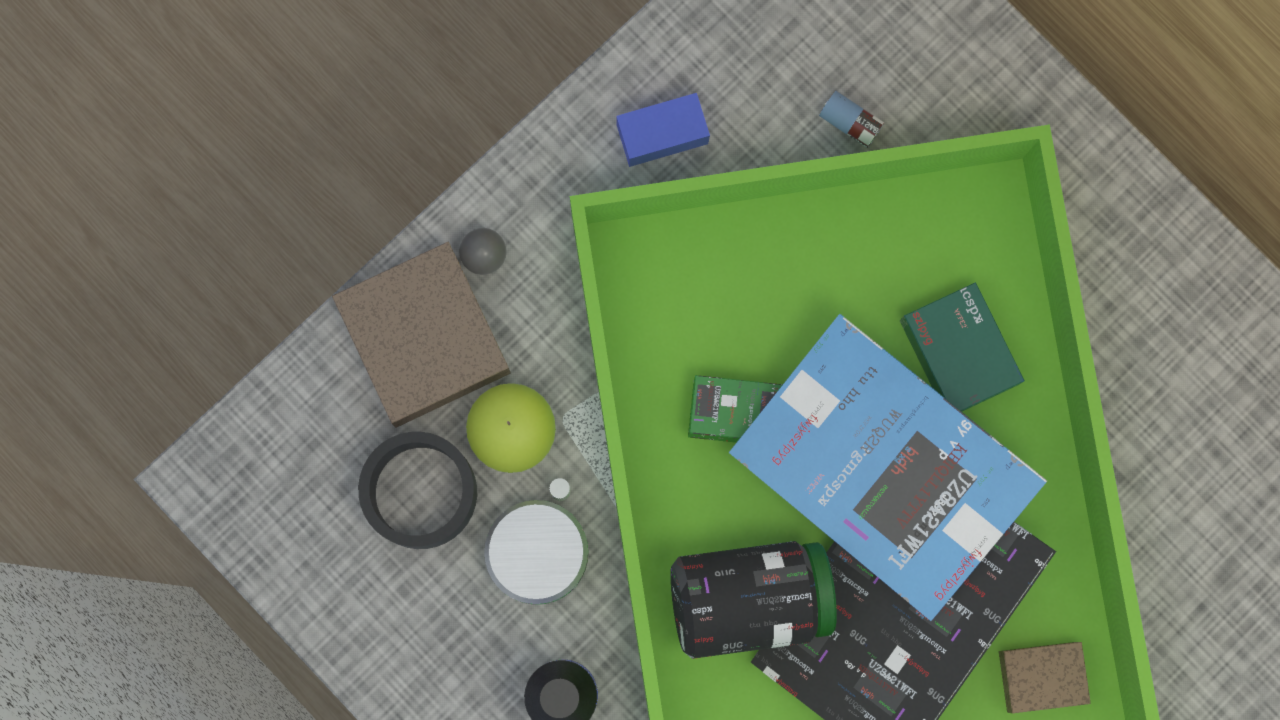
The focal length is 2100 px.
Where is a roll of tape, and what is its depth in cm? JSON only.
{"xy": [376, 469], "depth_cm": 173.0}
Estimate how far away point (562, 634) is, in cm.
174.7
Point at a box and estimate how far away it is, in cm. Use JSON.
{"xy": [1044, 677], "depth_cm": 172.0}
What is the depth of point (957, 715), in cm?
174.0
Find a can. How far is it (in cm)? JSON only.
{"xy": [536, 552], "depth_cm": 172.1}
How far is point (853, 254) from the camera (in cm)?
179.0
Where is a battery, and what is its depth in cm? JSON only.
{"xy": [851, 119], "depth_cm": 178.3}
